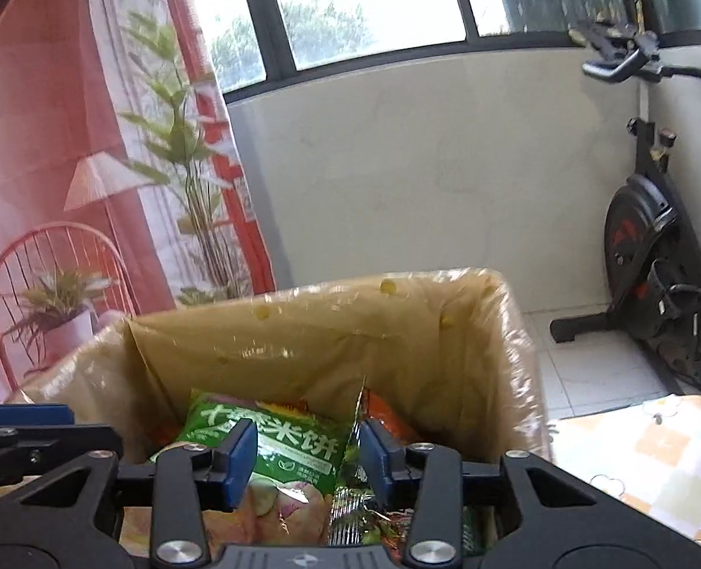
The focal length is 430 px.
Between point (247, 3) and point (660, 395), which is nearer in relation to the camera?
point (660, 395)

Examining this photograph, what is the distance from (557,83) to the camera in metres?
1.28

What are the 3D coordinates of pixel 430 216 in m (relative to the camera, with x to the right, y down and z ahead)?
(0.294, -0.250, 1.548)

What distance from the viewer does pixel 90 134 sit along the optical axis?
937mm

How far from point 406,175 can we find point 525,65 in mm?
608

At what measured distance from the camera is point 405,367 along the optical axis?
27.1cm

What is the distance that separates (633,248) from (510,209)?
1.613 ft

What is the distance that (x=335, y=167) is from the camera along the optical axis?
1.53 metres

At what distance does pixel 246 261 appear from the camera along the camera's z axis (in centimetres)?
139.5

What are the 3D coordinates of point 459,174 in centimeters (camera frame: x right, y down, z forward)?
(39.1, -39.3, 147.4)

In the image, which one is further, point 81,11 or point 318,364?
point 81,11

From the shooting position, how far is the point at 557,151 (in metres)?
1.37

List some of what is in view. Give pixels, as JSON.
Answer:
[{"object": "crinkled foil snack packet", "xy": [356, 494]}]

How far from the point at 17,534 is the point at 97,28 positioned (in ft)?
4.32

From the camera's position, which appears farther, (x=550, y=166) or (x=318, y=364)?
(x=550, y=166)

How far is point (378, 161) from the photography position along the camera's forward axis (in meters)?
1.50

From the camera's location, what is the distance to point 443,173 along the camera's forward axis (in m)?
1.48

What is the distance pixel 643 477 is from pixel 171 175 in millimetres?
1264
